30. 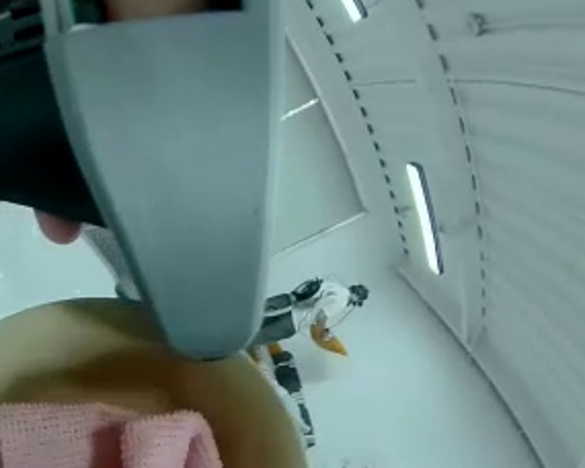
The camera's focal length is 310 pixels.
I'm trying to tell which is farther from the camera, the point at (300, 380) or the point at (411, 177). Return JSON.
{"estimate": "point at (300, 380)"}
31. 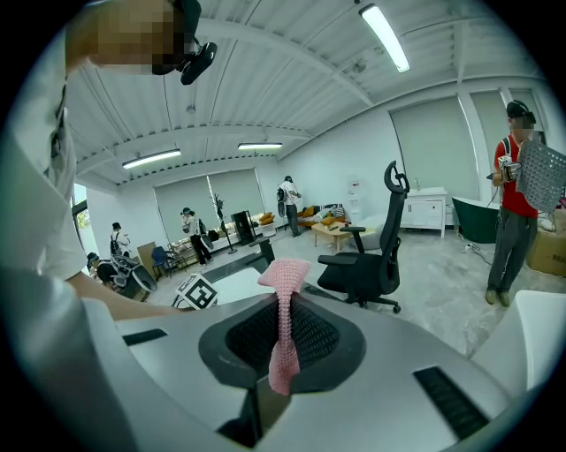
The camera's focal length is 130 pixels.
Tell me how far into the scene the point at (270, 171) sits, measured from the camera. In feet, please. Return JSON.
{"estimate_ft": 16.0}
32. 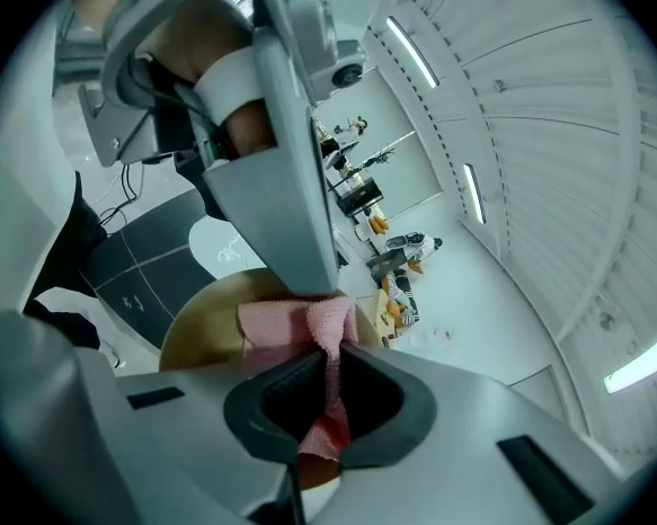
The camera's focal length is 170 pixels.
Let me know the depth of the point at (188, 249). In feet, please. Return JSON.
{"estimate_ft": 1.0}
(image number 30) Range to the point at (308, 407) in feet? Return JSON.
{"estimate_ft": 11.7}
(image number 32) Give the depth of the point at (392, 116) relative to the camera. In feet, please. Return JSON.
{"estimate_ft": 9.6}
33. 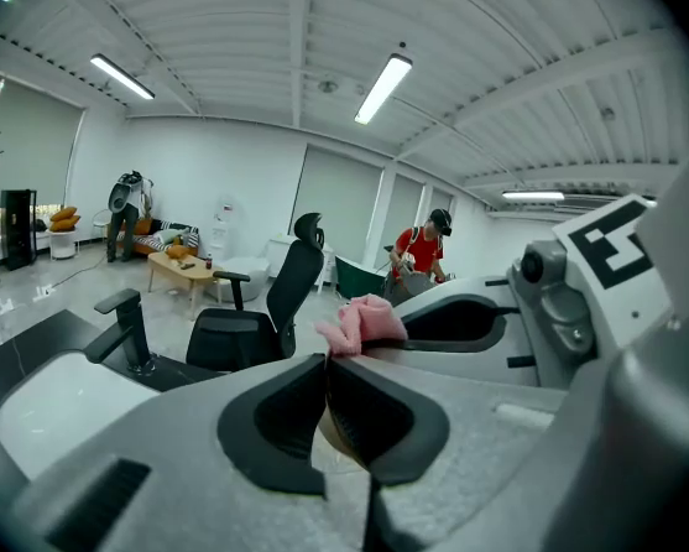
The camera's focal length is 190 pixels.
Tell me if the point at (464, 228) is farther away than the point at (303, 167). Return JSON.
{"estimate": true}
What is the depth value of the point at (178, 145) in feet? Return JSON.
{"estimate_ft": 7.1}
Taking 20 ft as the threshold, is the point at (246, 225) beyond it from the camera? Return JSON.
{"estimate": false}
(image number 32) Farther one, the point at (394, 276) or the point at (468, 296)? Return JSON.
{"estimate": "point at (394, 276)"}
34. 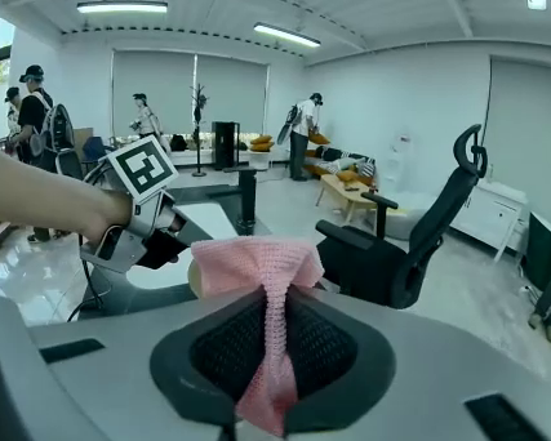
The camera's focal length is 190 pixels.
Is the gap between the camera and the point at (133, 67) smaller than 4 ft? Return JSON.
{"estimate": false}
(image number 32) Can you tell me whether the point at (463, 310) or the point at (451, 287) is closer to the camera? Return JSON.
{"estimate": "point at (463, 310)"}
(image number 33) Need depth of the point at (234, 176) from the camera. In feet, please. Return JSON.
{"estimate_ft": 8.7}
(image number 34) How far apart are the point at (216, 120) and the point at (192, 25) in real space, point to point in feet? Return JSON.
{"estimate_ft": 6.7}
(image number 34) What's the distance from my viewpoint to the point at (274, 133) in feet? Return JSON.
{"estimate_ft": 15.1}
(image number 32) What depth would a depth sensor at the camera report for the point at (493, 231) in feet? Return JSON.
{"estimate_ft": 9.0}
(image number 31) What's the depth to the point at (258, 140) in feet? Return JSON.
{"estimate_ft": 11.0}
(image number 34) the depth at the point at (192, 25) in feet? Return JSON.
{"estimate_ft": 7.6}
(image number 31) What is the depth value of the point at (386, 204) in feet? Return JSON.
{"estimate_ft": 8.5}
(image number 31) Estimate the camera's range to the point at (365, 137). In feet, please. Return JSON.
{"estimate_ft": 8.1}
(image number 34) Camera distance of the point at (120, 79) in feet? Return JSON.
{"estimate_ft": 8.6}
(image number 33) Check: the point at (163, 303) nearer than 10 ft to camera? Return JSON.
{"estimate": true}
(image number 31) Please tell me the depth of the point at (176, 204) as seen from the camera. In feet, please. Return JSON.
{"estimate_ft": 11.0}
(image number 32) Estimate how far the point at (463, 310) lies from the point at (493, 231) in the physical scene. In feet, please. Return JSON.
{"estimate_ft": 6.1}
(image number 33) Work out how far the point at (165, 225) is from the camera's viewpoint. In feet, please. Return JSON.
{"estimate_ft": 8.0}
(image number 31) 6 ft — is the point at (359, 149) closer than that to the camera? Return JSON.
{"estimate": false}
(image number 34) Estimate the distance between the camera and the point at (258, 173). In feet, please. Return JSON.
{"estimate_ft": 13.6}
